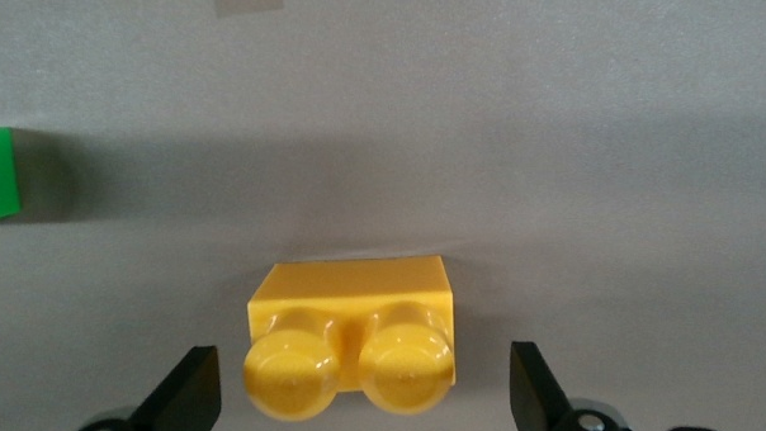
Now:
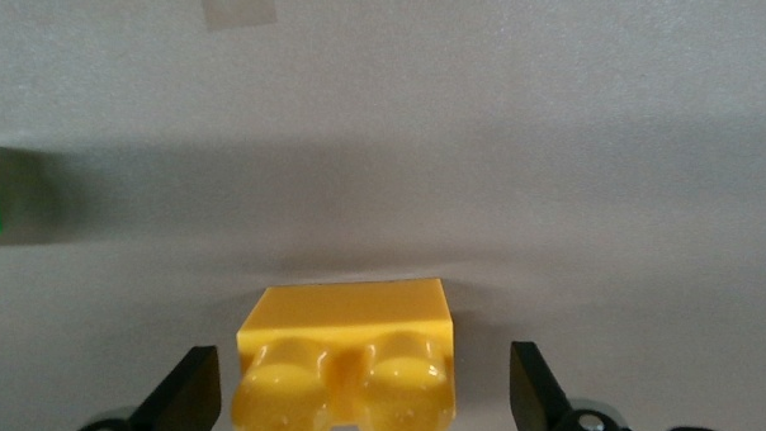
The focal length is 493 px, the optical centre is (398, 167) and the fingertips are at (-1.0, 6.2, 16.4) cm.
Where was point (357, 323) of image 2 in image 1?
[362, 294]
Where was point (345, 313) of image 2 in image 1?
[350, 286]
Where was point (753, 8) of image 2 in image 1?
out of view
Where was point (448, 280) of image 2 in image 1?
[448, 257]
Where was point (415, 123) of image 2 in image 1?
[416, 106]
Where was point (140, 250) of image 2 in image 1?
[153, 228]
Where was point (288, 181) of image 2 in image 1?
[295, 162]
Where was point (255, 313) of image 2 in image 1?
[264, 286]
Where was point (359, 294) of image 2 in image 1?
[363, 269]
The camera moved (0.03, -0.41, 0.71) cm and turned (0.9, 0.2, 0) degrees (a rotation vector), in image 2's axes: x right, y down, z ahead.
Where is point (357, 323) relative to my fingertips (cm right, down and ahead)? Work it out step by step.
Same point in image 1: (362, 294)
Lens distortion: small
Corrected for the turn = (362, 294) rotated by (-0.9, -0.2, 0) degrees = (360, 302)
Parallax in y = 302 − 323 = -21 px
Pixels from centre = 302 − 167 = 135 px
Depth = (focal length × move down − pixels from centre × move ahead) / parallax = (493 × (-0.41) − 135 × 0.71) / (-21) = (-202.13 − 95.85) / (-21) = -297.98 / (-21) = 14.2 cm
Right of the camera = (x − centre x) × depth / focal length = (357 − 398) × 14.2 / 493 = -1.2 cm
Down from the camera = (y − centre y) × depth / focal length = (323 − 167) × 14.2 / 493 = 4.5 cm
From the fingertips = (right, down, depth) − fingertips = (-1.2, 4.5, 14.2) − (-1.0, 6.2, 16.4) = (-0.2, -1.7, -2.2) cm
Would closing now pinch that exact spot? no
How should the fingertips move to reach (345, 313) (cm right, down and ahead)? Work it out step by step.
Same point in image 1: (350, 286)
Lens distortion: small
Corrected for the turn = (350, 286) rotated by (-0.9, -0.2, 0) degrees = (348, 294)
Parallax in y = 294 − 313 = -19 px
Pixels from centre = 294 − 167 = 127 px
Depth = (focal length × move down − pixels from centre × move ahead) / parallax = (493 × (-0.41) − 127 × 0.71) / (-19) = (-202.13 − 90.17) / (-19) = -292.3 / (-19) = 15.4 cm
Right of the camera = (x − centre x) × depth / focal length = (345 − 398) × 15.4 / 493 = -1.7 cm
Down from the camera = (y − centre y) × depth / focal length = (313 − 167) × 15.4 / 493 = 4.6 cm
From the fingertips = (right, down, depth) − fingertips = (-1.7, 4.6, 15.4) − (-1.0, 6.2, 16.4) = (-0.7, -1.6, -1.0) cm
Would closing now pinch that exact spot? maybe
